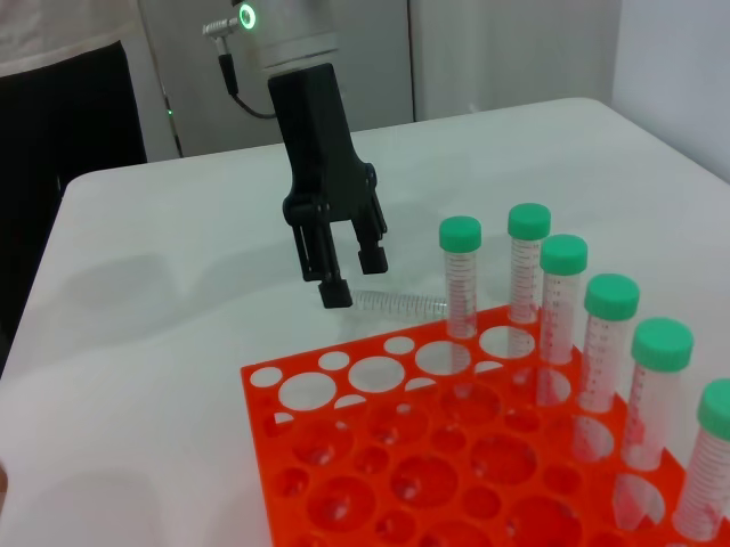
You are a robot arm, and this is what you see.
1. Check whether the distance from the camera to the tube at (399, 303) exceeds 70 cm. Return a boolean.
False
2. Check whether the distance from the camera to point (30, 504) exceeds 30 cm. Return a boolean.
True
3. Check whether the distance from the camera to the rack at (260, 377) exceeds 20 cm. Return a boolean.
True
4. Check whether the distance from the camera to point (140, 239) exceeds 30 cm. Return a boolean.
True
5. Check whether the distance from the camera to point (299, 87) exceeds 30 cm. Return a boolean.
True
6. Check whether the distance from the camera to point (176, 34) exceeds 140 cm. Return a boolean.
True
